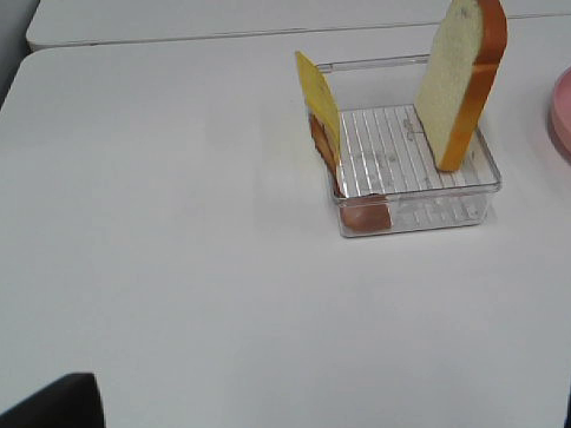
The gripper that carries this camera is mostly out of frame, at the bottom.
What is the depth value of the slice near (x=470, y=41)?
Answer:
46.5cm.
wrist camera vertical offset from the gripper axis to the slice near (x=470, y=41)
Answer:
6.7cm up.
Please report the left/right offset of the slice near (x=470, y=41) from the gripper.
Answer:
11.3cm right.
